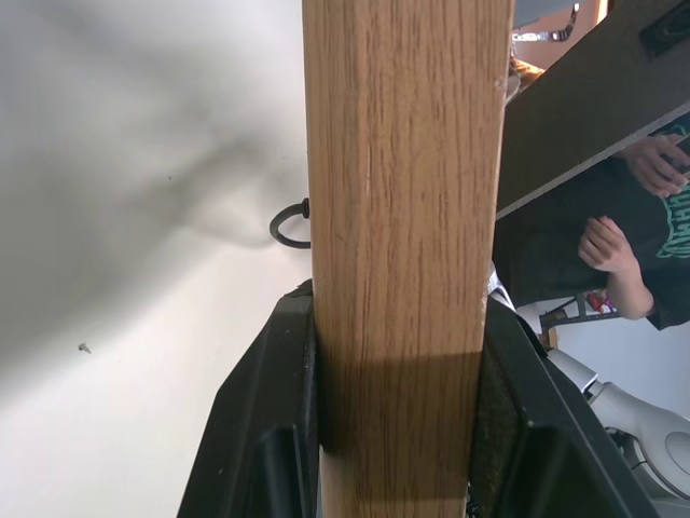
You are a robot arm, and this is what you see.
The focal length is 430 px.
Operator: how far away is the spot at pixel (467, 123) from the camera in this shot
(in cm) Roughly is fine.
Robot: 6 cm.
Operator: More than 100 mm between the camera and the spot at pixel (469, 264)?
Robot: No.
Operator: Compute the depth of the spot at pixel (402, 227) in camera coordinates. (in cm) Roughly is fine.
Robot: 7 cm.
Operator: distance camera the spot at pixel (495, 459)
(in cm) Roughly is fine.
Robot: 6 cm.
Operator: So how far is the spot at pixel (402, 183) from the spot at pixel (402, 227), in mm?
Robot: 7 mm.
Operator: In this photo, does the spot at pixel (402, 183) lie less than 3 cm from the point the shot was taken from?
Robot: No.
